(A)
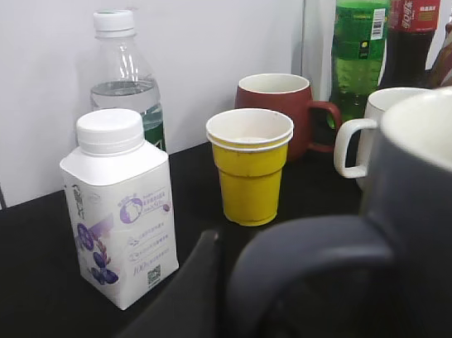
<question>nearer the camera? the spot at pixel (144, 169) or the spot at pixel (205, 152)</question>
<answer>the spot at pixel (144, 169)</answer>
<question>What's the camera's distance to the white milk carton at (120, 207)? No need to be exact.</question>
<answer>about 24 cm</answer>
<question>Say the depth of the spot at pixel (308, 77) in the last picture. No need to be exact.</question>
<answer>about 58 cm</answer>
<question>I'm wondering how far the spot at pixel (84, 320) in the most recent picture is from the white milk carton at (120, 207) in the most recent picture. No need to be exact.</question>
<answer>about 8 cm</answer>
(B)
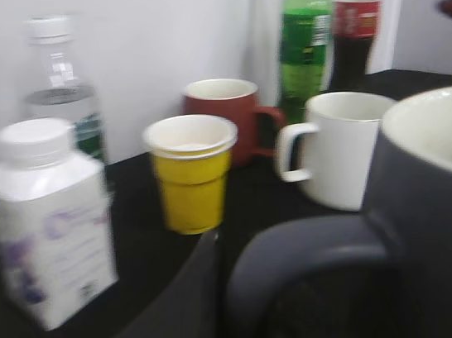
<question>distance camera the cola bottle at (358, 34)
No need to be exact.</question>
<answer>about 53 cm</answer>
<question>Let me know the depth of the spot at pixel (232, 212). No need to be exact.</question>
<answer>about 36 cm</answer>
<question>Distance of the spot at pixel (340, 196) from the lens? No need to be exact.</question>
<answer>about 36 cm</answer>
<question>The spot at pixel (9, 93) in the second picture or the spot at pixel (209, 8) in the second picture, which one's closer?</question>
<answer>the spot at pixel (9, 93) in the second picture</answer>
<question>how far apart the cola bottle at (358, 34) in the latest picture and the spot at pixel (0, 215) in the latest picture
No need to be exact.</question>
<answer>about 47 cm</answer>
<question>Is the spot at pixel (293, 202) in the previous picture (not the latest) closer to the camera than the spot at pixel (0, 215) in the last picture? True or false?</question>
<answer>false</answer>
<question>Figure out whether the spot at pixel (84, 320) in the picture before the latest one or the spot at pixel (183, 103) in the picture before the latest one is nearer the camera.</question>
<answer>the spot at pixel (84, 320) in the picture before the latest one</answer>
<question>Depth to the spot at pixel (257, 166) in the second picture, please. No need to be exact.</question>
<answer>about 44 cm</answer>
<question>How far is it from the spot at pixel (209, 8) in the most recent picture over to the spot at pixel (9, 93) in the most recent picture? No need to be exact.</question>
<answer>about 25 cm</answer>
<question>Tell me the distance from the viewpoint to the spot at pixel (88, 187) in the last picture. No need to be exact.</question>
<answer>about 25 cm</answer>
